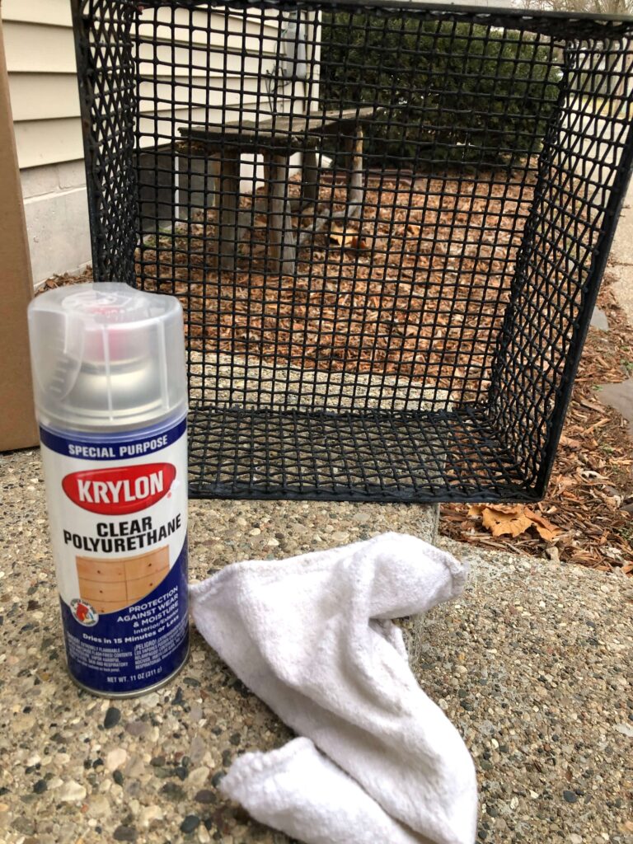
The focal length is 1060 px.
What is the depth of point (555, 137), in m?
0.727
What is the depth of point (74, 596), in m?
0.510
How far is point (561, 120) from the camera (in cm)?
71.8
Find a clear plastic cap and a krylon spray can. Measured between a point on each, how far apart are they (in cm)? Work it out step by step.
Clear plastic cap: at (106, 355), depth: about 46.5 cm
Krylon spray can: at (116, 480), depth: about 48.5 cm
Gap across the image: about 5.6 cm
Depth gap = 48.5 - 46.5 = 2.0 cm
Distance = sqrt(gap across the image^2 + depth gap^2) = sqrt(5.6^2 + 2.0^2) = 5.9 cm
